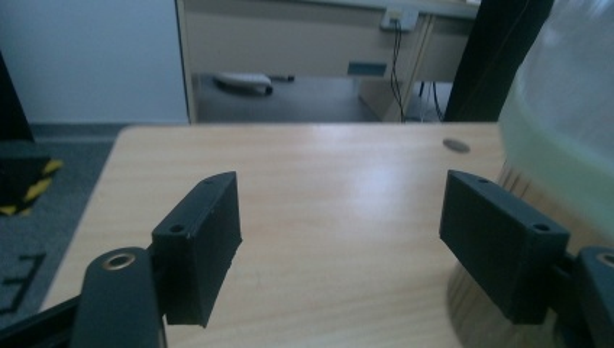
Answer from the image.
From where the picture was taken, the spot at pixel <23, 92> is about 1.298 metres away.
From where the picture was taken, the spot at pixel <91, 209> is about 0.328 metres away.
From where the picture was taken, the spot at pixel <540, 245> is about 0.067 metres away.
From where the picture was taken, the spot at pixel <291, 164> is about 0.447 metres away.
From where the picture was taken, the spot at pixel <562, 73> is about 0.171 metres away.
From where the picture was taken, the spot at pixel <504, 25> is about 1.290 metres away.
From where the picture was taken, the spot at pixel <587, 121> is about 0.159 metres away.
